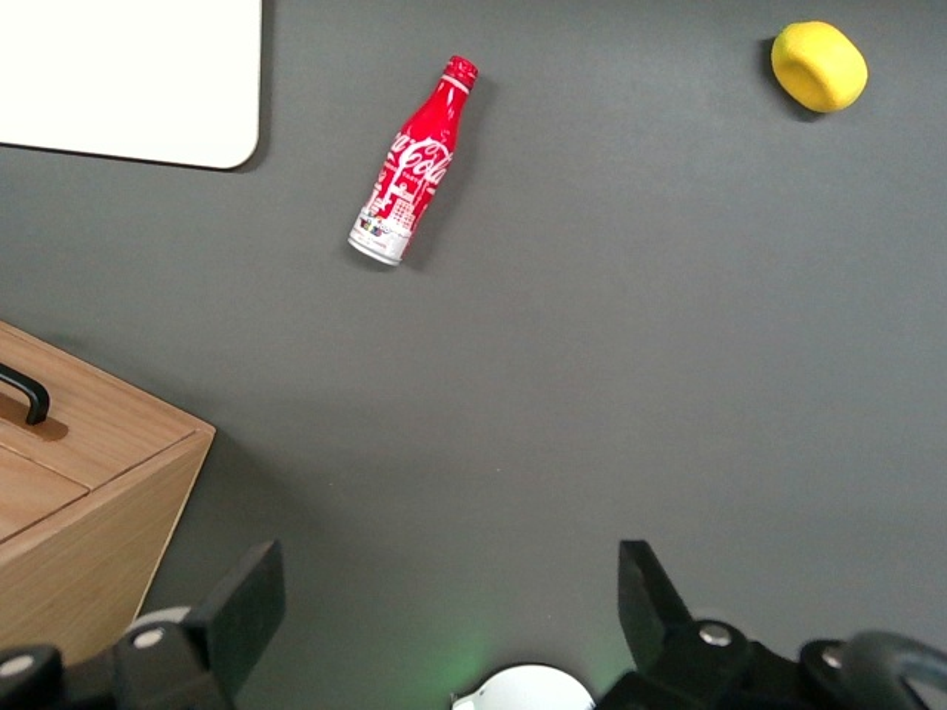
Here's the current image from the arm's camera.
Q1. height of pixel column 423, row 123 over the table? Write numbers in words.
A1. four centimetres

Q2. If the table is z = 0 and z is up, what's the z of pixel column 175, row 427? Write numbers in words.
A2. three centimetres

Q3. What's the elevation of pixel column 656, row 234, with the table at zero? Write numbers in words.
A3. zero centimetres

